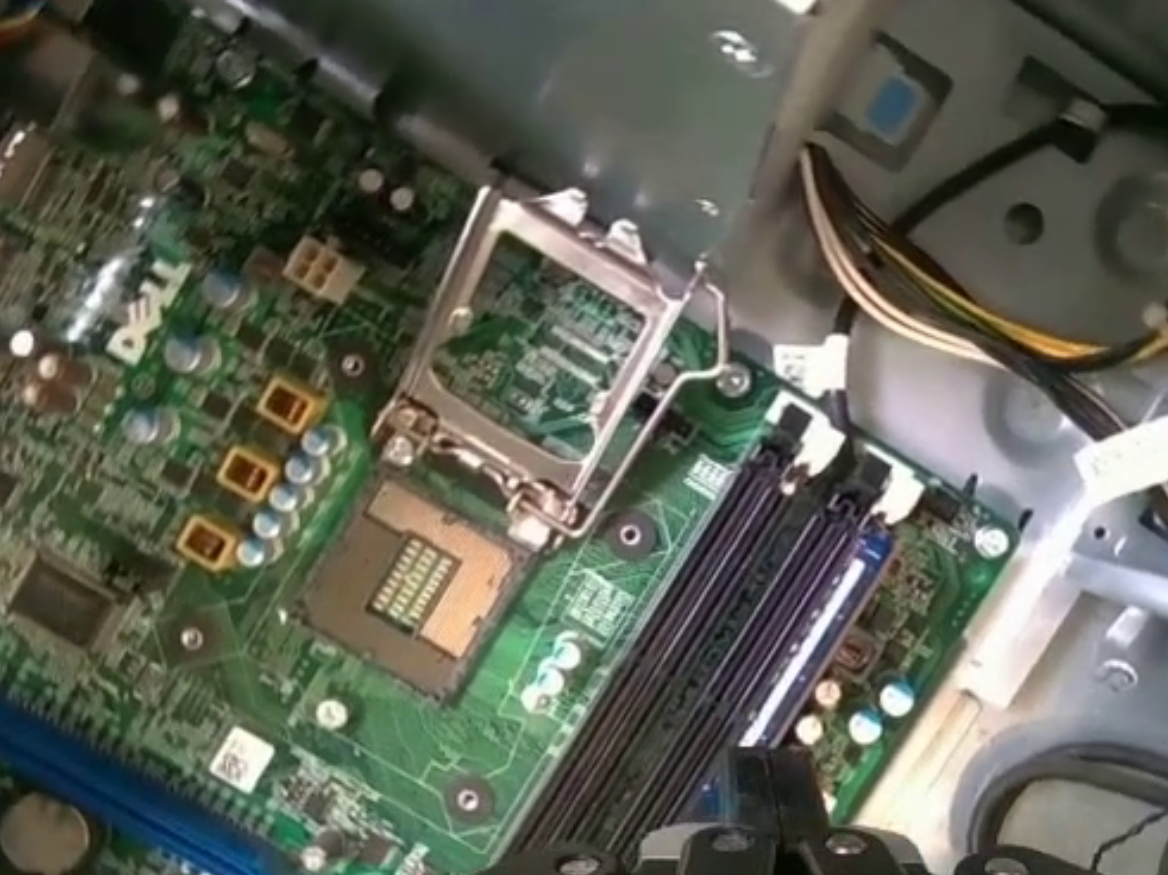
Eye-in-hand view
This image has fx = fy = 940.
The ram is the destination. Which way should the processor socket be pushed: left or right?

right

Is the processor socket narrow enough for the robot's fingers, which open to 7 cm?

yes

